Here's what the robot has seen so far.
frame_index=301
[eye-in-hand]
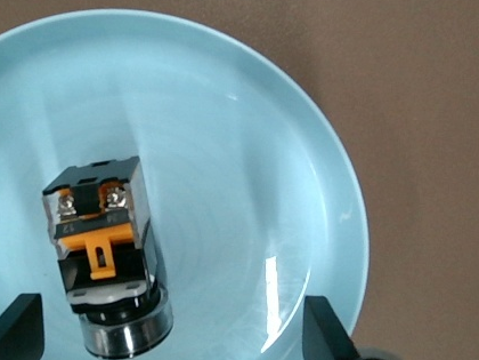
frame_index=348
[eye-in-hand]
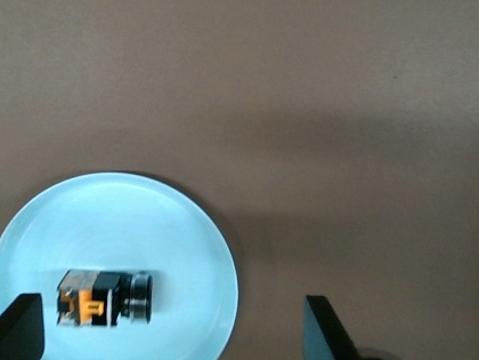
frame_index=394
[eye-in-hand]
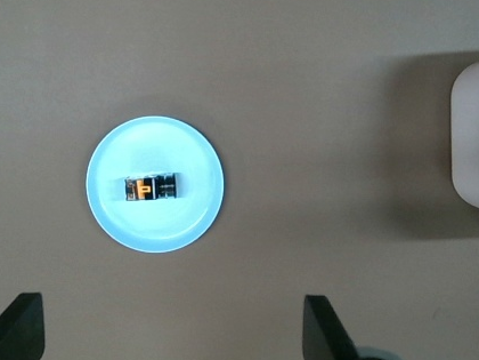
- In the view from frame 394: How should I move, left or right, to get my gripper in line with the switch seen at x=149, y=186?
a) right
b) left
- b
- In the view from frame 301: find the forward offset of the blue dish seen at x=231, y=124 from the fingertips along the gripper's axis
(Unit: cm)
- 1.6 centimetres
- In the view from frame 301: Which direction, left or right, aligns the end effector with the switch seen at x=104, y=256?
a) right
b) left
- b
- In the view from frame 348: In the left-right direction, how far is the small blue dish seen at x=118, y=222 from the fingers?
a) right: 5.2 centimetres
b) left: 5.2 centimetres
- b
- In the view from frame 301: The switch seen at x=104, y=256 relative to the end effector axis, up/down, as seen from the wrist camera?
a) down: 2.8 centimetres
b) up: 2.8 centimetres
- b
